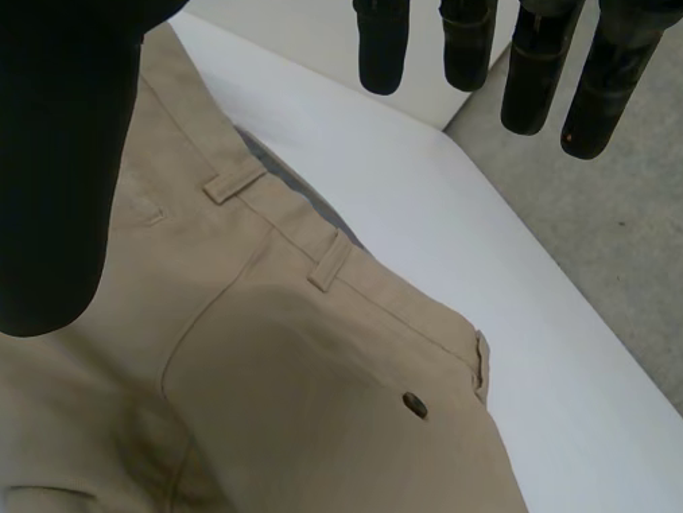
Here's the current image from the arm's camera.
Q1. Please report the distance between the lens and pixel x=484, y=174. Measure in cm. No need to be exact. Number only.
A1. 88

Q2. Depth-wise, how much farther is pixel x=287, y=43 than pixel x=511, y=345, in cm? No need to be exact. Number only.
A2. 25

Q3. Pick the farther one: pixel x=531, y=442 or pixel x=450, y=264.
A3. pixel x=450, y=264

